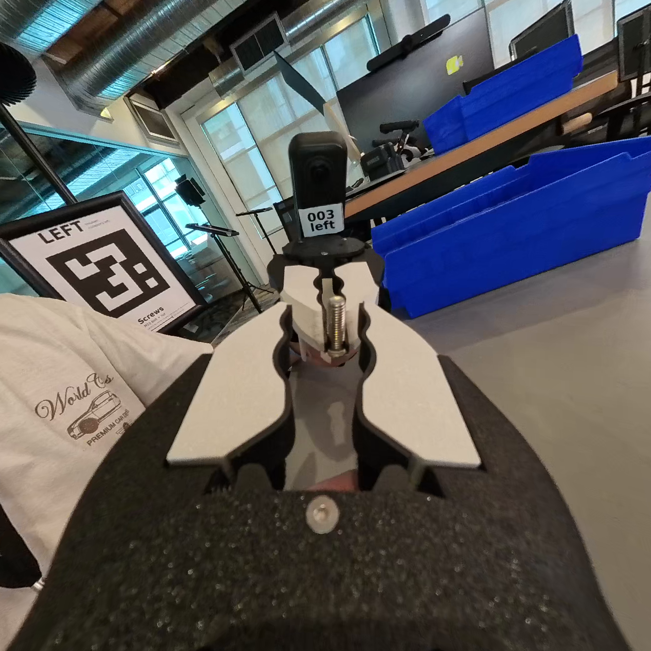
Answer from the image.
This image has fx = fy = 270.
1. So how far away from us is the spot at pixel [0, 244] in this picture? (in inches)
18.2
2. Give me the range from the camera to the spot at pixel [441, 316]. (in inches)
13.9
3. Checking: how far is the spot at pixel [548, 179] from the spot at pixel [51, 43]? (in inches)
144.2
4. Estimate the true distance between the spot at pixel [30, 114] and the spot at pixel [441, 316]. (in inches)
145.3
